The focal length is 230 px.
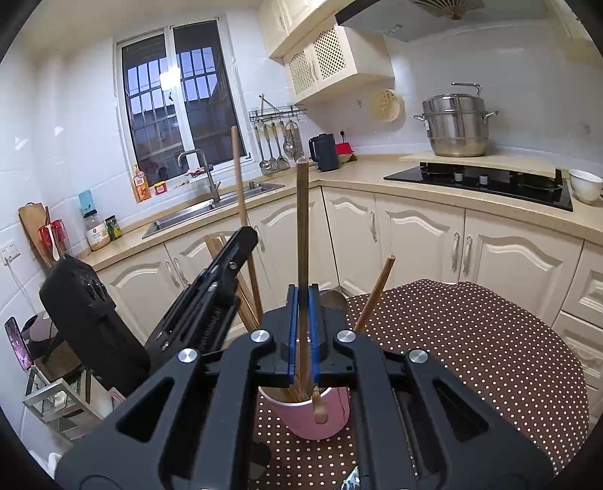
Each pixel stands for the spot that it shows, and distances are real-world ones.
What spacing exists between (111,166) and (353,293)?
1795mm

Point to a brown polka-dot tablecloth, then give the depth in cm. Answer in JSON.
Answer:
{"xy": [470, 339], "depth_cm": 25.0}

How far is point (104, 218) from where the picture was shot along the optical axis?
1.13 m

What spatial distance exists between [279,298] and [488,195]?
1143mm

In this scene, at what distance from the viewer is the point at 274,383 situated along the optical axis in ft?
0.21

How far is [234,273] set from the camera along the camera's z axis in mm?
148

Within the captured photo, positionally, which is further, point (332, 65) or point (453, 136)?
point (332, 65)

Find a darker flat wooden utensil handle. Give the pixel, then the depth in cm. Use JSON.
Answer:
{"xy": [302, 225], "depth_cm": 11.4}

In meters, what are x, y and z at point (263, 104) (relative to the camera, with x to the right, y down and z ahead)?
(-0.294, -0.947, 1.524)

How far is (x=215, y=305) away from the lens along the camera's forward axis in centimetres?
11.2

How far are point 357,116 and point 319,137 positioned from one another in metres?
0.45

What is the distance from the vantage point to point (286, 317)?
9.1 cm

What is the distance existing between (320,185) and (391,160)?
20.21 inches

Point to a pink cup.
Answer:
(314, 418)

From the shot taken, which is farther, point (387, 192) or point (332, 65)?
point (332, 65)

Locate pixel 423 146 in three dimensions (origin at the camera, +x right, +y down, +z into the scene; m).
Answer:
(0.708, -0.504, 1.173)

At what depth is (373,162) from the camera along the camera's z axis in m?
1.41

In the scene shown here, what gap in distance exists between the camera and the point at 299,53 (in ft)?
4.21

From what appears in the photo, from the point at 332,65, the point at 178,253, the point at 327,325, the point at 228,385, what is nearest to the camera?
the point at 228,385

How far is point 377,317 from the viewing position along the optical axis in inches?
14.24
